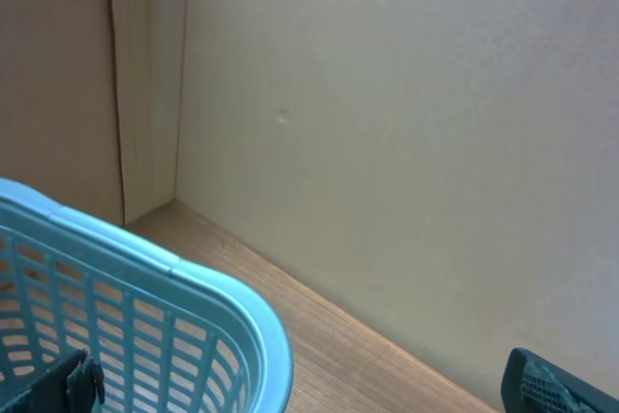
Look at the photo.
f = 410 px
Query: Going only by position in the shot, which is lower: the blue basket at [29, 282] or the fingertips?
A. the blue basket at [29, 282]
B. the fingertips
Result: B.
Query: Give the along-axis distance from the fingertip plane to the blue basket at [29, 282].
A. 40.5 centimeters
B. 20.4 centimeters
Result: B.
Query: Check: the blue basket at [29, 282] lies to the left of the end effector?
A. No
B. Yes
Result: B.
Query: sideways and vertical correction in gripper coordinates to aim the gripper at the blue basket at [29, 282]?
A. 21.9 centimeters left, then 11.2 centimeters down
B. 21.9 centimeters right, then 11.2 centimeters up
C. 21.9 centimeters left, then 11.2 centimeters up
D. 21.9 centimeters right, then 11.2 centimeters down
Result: A.
